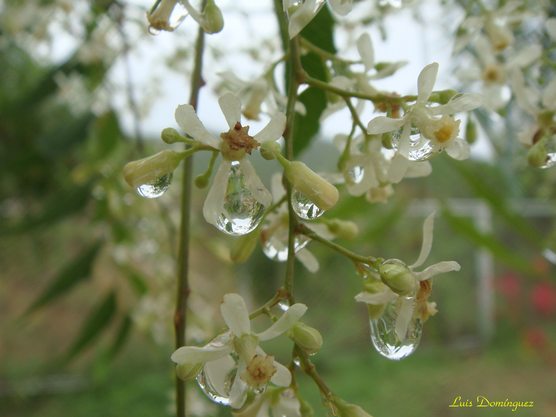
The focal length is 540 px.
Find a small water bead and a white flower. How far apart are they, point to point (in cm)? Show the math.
Small water bead: at (239, 205), depth: about 4.7 cm
White flower: at (231, 150), depth: about 4.9 cm
Difference across the image: about 0.5 cm
Depth difference = 4.9 - 4.7 = 0.2 cm
Total distance = sqrt(difference across the image^2 + depth difference^2) = sqrt(0.5^2 + 0.2^2) = 0.5 cm
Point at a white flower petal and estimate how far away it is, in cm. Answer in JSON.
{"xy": [217, 193], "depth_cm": 4.8}
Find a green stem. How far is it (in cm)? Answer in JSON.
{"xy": [337, 247], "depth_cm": 5.3}
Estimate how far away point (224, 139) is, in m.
0.049
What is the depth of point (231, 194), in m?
0.048
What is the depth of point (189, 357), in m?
0.045
